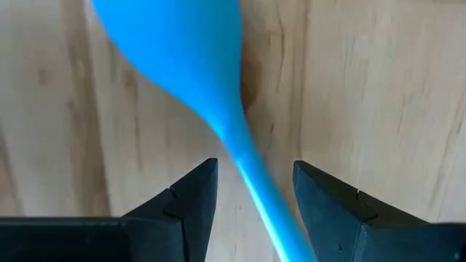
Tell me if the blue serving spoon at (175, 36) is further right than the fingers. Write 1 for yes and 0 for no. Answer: 0
